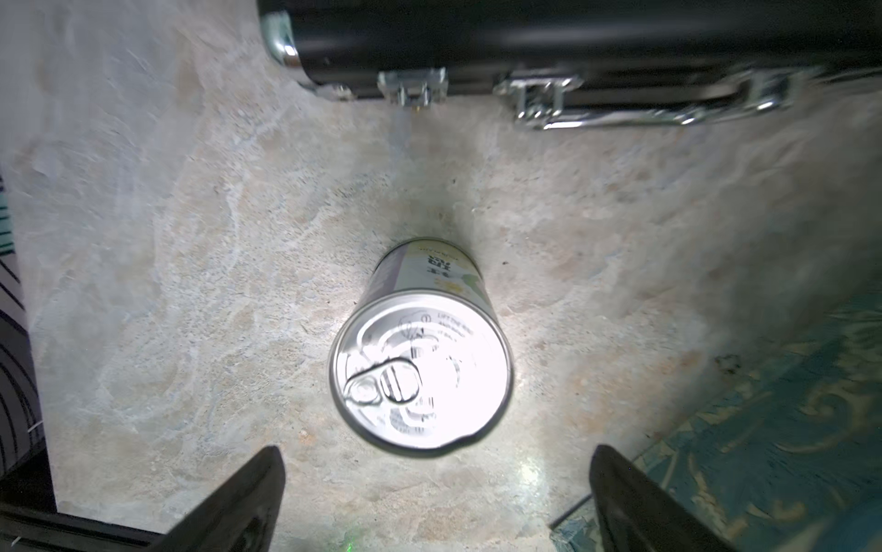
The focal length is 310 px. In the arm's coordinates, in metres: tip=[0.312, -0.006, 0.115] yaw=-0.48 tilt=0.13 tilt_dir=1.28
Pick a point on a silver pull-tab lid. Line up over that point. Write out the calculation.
Silver pull-tab lid: at (422, 354)
Going straight down, the gripper lands at: (437, 386)
Error right in the image ~ -0.006 m
Error up in the image ~ 0.013 m
Image right, in the arm's axes = (cos(yaw), sin(yaw)) = (cos(-0.48), sin(-0.48)) = (0.887, -0.462)
Image up, in the arm's axes = (-sin(yaw), cos(yaw)) = (0.462, 0.887)
Move = error right * image right + error up * image up = -0.006 * (0.887, -0.462) + 0.013 * (0.462, 0.887) = (0.001, 0.014) m
Goal = tip + move = (0.312, -0.006) + (0.001, 0.014) = (0.313, 0.008) m
Distance to move = sqrt(0.001**2 + 0.014**2) = 0.014 m
Lined up to begin with (within 0.02 m)? 0.014 < 0.02, so yes
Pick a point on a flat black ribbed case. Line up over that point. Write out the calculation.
Flat black ribbed case: at (573, 42)
Going straight down, the gripper lands at: (437, 386)
Error right in the image ~ 0.047 m
Error up in the image ~ 0.116 m
Image right, in the arm's axes = (cos(yaw), sin(yaw)) = (cos(-0.48), sin(-0.48)) = (0.887, -0.462)
Image up, in the arm's axes = (-sin(yaw), cos(yaw)) = (0.462, 0.887)
Move = error right * image right + error up * image up = 0.047 * (0.887, -0.462) + 0.116 * (0.462, 0.887) = (0.095, 0.081) m
Goal = tip + move = (0.312, -0.006) + (0.095, 0.081) = (0.407, 0.075) m
Distance to move = sqrt(0.095**2 + 0.081**2) = 0.125 m
Lined up to begin with (within 0.02 m)? 0.125 >= 0.02, so no
